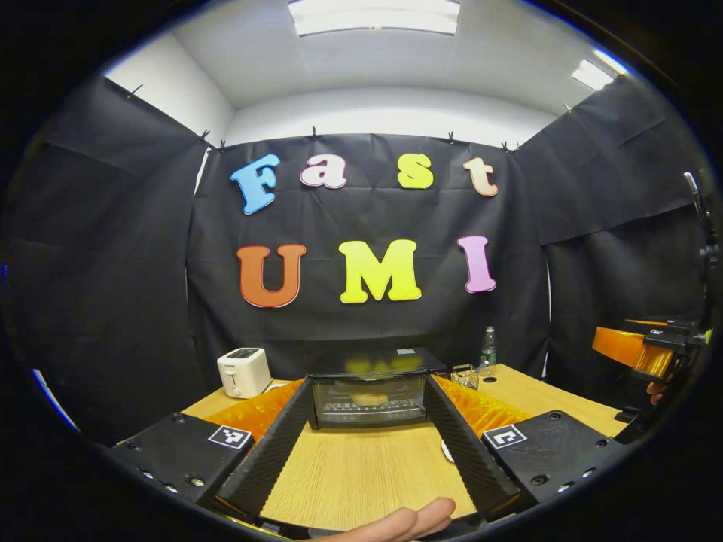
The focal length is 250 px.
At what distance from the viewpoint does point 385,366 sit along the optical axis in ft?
1.633

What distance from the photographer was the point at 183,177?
0.761 meters

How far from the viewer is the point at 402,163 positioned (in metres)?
1.057

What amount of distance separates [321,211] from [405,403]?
874mm

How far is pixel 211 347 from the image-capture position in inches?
32.48

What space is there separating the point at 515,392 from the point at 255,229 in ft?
3.849

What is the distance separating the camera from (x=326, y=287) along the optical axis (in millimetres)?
921

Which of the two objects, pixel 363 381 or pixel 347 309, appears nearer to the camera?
pixel 363 381

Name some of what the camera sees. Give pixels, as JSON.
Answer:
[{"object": "light wooden table", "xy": [361, 474]}]

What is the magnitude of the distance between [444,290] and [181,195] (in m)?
1.207

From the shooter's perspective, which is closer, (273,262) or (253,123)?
(273,262)

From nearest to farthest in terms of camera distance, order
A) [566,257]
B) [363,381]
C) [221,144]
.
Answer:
[363,381]
[566,257]
[221,144]

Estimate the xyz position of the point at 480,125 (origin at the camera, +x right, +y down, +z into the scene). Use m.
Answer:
(0.763, -1.102, 1.166)

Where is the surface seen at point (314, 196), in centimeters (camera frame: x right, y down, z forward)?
(-21.2, -37.5, 101.3)

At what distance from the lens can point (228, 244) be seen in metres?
0.926

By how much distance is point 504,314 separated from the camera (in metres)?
0.902

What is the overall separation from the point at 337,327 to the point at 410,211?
630 millimetres

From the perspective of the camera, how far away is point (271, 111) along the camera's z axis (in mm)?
1188
